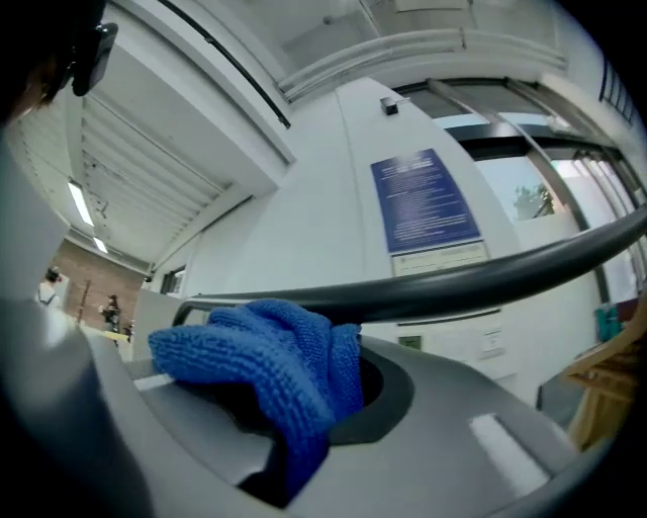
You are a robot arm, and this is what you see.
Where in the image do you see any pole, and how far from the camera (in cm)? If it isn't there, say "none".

(456, 287), 6.9 cm

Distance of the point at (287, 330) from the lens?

7.9 cm

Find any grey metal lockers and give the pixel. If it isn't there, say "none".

none

